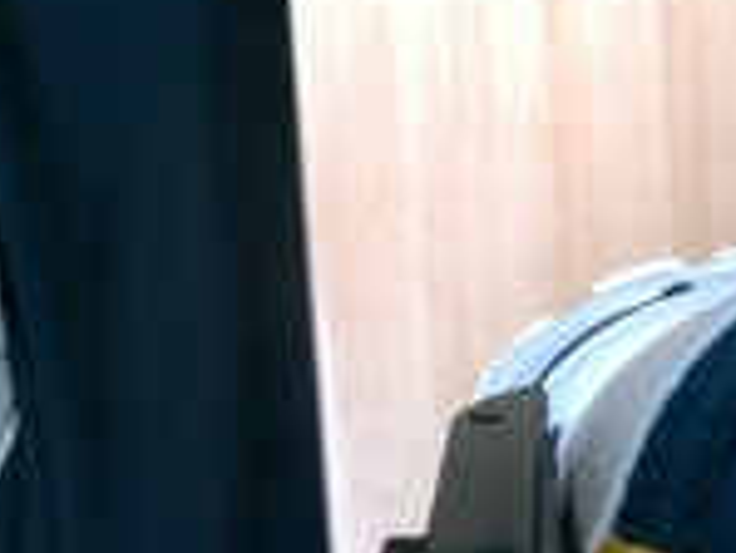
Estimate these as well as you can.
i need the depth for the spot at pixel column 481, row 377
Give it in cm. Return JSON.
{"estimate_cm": 24.4}
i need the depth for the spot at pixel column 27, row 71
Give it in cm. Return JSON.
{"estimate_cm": 31.1}
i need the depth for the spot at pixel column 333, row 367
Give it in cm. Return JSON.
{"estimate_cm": 24.9}
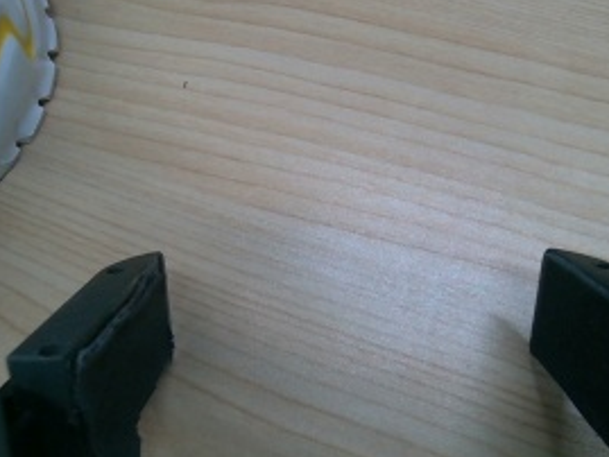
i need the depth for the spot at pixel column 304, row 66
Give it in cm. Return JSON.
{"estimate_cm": 14.9}
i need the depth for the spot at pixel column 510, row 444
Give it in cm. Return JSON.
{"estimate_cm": 9.4}
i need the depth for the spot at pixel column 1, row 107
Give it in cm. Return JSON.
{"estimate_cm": 12.6}
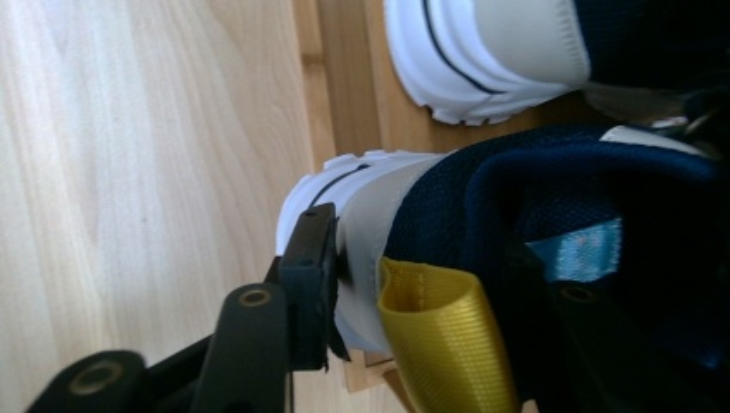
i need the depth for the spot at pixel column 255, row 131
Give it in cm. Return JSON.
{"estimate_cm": 33.0}
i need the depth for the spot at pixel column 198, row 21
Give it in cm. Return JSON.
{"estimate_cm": 31.0}
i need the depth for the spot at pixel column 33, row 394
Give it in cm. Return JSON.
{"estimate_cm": 29.6}
